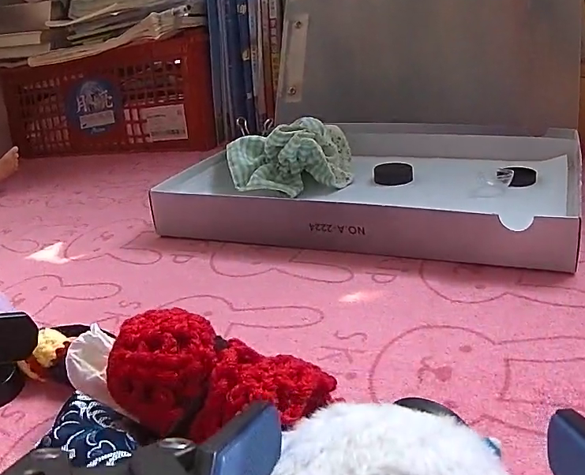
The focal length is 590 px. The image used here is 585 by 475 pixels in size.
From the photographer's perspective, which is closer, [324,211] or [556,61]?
[324,211]

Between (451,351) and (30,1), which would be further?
(30,1)

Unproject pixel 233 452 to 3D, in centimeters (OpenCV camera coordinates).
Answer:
(-1.2, 3.9, 10.4)

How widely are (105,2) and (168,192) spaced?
405mm

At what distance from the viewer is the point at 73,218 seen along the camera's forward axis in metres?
0.52

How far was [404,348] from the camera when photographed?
268 mm

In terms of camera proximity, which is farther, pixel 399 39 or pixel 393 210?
pixel 399 39

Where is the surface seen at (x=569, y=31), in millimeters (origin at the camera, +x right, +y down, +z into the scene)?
(251, -200, 485)

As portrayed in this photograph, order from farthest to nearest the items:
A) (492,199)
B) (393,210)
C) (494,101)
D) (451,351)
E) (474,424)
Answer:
(494,101)
(492,199)
(393,210)
(451,351)
(474,424)

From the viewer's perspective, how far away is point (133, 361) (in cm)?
19.5

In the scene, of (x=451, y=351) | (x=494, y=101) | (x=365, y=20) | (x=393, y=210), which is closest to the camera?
(x=451, y=351)

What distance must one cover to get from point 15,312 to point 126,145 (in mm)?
558

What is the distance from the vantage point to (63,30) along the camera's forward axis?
0.71 m

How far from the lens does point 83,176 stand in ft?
2.19

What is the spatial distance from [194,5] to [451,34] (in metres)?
0.29

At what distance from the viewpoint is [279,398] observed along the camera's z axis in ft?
0.59

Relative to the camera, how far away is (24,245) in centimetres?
47.1

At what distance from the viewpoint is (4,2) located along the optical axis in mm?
764

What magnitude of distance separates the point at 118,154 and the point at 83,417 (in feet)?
1.98

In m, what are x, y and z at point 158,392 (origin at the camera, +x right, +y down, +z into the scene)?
(-0.047, 0.051, 0.190)

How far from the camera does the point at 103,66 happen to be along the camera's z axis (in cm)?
72.6

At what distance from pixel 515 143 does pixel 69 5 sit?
23.68 inches

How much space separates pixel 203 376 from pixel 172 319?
2.7 cm
